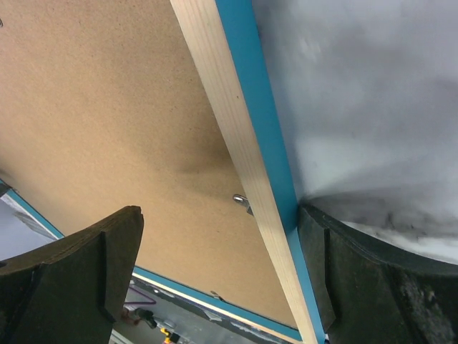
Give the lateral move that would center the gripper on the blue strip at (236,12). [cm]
right by 0.8

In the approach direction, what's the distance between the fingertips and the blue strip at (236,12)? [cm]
1.2

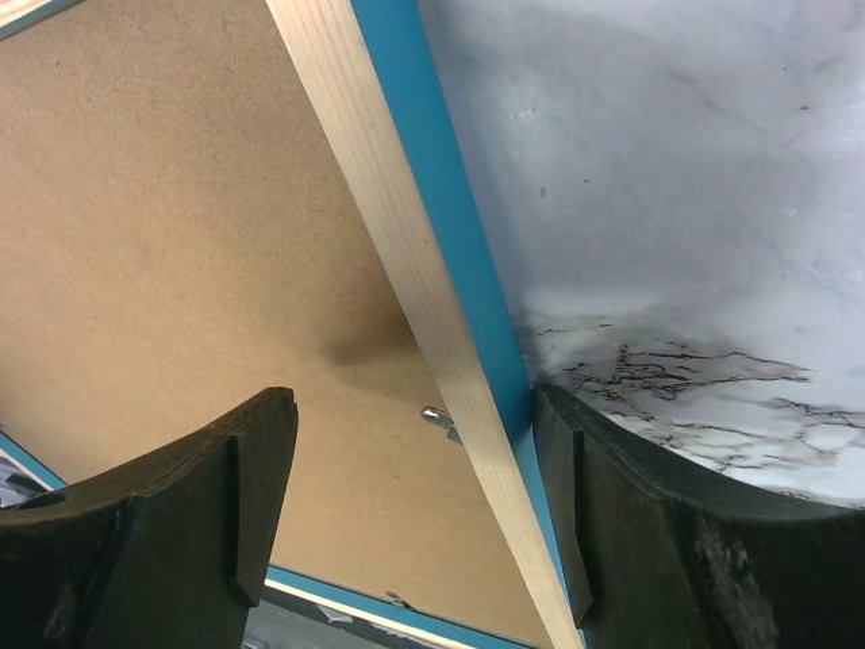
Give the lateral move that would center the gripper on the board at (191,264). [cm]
left by 6.9

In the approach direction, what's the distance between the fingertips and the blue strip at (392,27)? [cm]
1.7

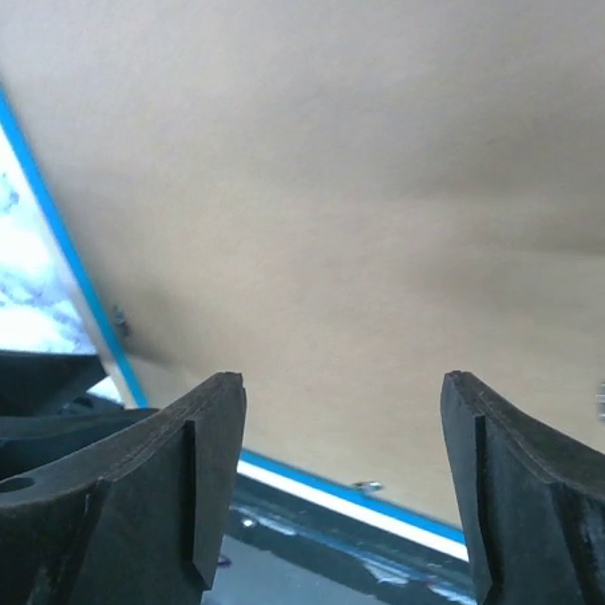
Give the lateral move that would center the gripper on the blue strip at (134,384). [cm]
left by 16.3

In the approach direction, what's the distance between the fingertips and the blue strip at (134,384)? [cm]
13.0

